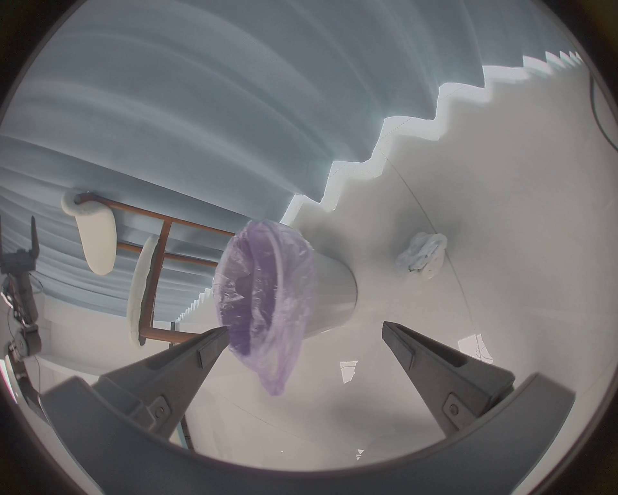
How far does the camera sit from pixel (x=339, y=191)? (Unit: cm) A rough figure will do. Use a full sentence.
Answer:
The camera is separated from pixel (x=339, y=191) by 49 cm.
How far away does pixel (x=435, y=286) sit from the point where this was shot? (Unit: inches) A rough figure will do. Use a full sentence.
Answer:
From where the picture was taken, pixel (x=435, y=286) is about 11 in away.
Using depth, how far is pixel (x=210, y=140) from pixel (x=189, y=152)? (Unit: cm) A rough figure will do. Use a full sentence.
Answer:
The 3D distance between pixel (x=210, y=140) and pixel (x=189, y=152) comes to 14 cm.
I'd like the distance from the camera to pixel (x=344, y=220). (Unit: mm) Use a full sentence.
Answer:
Relative to the camera, pixel (x=344, y=220) sits at a depth of 452 mm.
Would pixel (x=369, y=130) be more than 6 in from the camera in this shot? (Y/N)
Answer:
Y
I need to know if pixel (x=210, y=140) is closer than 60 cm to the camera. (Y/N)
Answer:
Y
